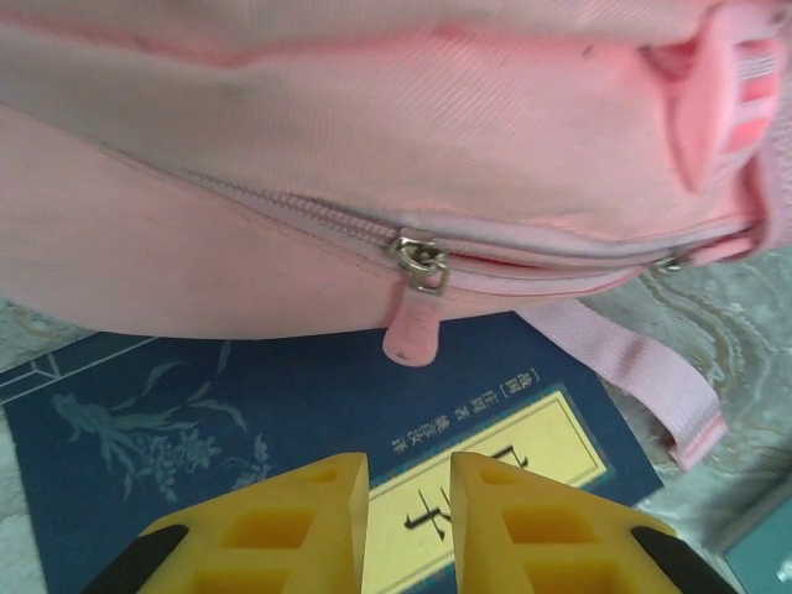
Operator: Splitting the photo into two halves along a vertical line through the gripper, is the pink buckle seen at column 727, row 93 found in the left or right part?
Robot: right
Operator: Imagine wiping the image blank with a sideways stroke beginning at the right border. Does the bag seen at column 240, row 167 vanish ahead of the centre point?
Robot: no
